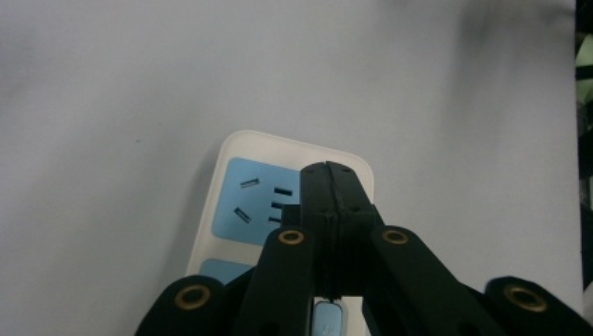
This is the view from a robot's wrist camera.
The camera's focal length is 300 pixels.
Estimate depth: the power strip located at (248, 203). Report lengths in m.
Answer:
0.124 m
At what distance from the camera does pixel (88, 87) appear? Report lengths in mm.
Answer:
160 mm
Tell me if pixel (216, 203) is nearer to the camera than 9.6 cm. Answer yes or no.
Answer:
No
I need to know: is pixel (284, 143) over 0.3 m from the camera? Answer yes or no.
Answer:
No
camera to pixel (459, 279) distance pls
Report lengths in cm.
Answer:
16.2 cm
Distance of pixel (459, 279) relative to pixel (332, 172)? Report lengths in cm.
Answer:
11.8 cm
